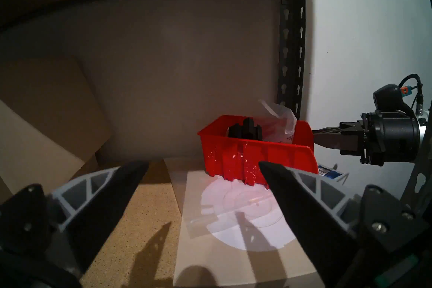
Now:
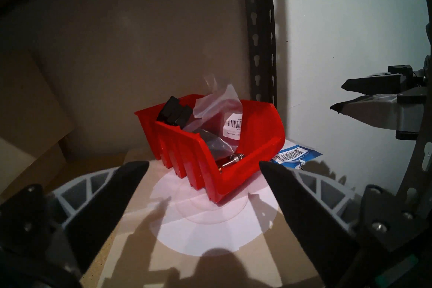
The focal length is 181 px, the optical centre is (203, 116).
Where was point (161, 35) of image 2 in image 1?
[203, 60]
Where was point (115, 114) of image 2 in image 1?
[151, 125]
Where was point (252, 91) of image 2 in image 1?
hidden
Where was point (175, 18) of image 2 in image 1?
[217, 47]
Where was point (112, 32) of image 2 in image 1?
[159, 53]
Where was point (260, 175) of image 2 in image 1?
hidden
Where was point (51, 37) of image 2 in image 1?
[99, 48]
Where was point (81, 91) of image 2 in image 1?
[122, 102]
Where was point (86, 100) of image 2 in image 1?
[126, 110]
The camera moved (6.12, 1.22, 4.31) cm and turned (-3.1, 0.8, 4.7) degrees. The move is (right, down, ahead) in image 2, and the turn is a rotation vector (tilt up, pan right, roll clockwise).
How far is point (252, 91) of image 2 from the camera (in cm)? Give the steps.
In image 1: hidden, so can't triangulate
Depth ~ 36.2 cm
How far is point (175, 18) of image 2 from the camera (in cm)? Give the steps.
In image 1: (217, 47)
Lens distortion: small
Corrected for the turn = (217, 47) rotated by (3.1, -0.8, -4.7) degrees = (209, 35)
Parallax in x = 209 - 175 = 34 px
Pixels from centre = 209 - 203 = 6 px
Depth = (focal length * move right - pixels from centre * move ahead) / parallax = (181 * 6.12 - 6 * 4.31) / 34 = (1107.72 - 25.86) / 34 = 1081.86 / 34 = 31.8 cm
